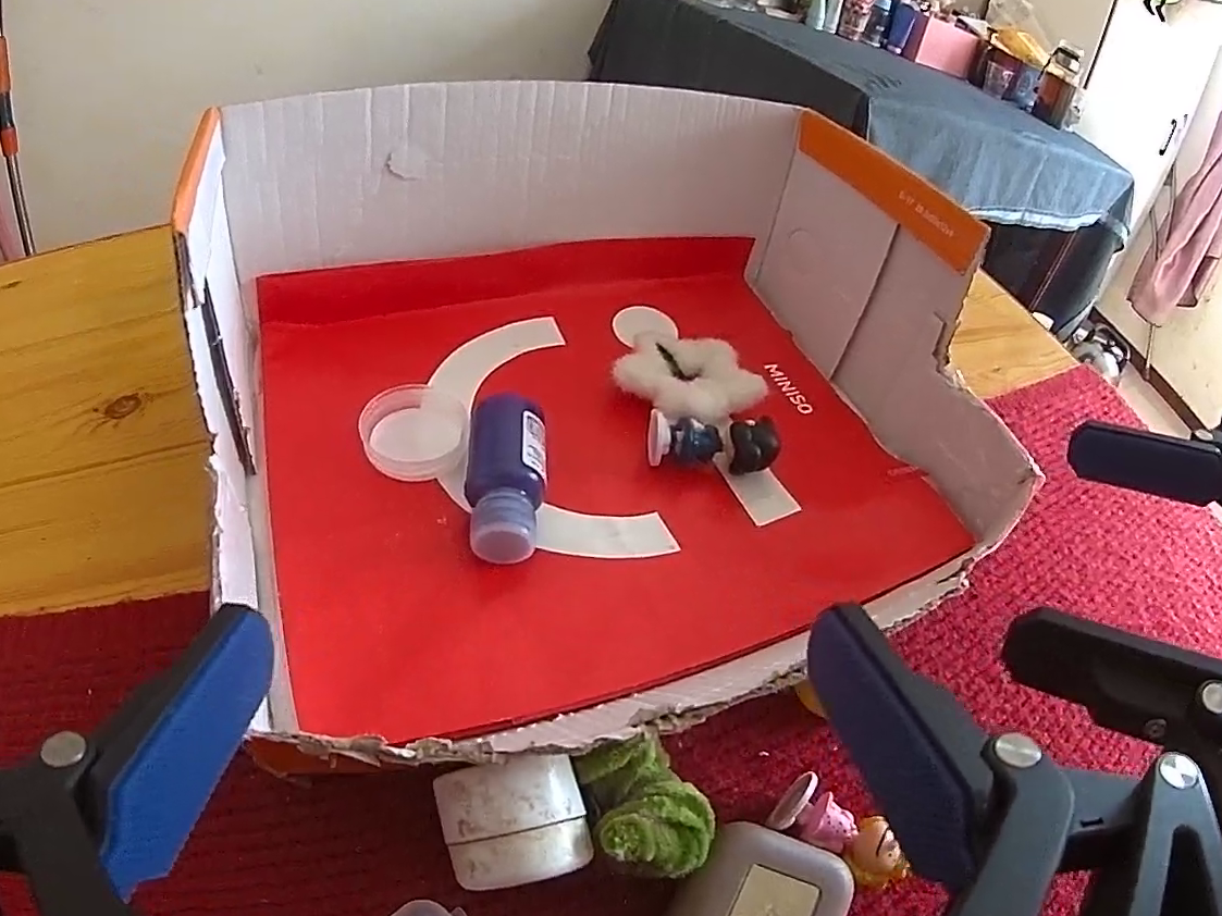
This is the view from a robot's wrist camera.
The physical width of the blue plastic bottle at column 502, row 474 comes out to 0.026 m.
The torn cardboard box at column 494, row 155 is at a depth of 0.272 m.
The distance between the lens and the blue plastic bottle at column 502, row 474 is 0.211 m.
